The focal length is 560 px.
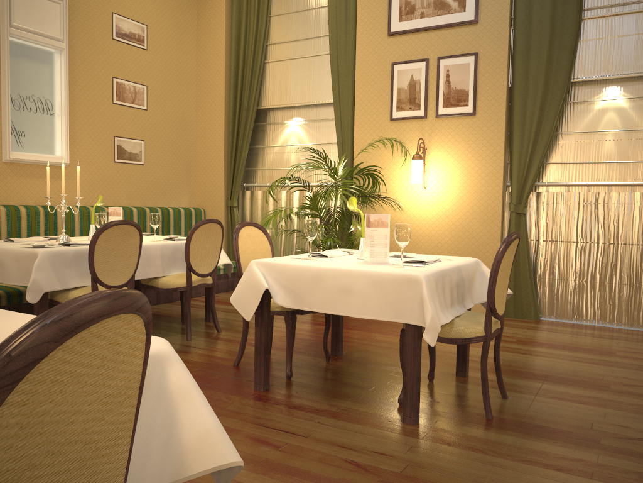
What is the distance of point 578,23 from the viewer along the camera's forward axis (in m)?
5.12

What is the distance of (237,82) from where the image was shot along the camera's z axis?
23.3 ft

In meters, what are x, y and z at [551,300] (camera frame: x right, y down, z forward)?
(2.26, 0.58, 5.48)

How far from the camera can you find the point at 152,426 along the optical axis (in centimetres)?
113

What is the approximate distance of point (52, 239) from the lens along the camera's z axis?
4.51 metres

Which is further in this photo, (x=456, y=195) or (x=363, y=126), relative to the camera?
(x=363, y=126)

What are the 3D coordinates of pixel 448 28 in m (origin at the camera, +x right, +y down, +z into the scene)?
(1.30, -2.17, 5.69)

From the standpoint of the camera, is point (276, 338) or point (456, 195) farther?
point (456, 195)

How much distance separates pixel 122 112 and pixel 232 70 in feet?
4.87

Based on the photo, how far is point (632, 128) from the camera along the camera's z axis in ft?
16.8

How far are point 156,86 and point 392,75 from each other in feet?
9.45

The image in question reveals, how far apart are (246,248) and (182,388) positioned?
257 centimetres

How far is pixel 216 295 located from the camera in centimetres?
653

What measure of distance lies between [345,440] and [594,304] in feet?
12.2

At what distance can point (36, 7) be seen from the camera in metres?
5.35

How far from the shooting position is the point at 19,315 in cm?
151

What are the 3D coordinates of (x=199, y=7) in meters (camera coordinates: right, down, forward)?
(-1.59, -3.06, 7.30)

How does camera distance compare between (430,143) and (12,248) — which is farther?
(430,143)

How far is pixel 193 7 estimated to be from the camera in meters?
7.26

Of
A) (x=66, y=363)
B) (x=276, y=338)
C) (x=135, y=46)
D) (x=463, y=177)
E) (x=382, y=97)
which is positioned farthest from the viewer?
(x=135, y=46)

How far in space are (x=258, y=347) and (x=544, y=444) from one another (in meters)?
1.56

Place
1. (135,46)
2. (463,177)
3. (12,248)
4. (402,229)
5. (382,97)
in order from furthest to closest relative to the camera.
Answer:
(135,46) > (382,97) > (463,177) > (12,248) > (402,229)

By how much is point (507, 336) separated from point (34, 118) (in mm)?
4931
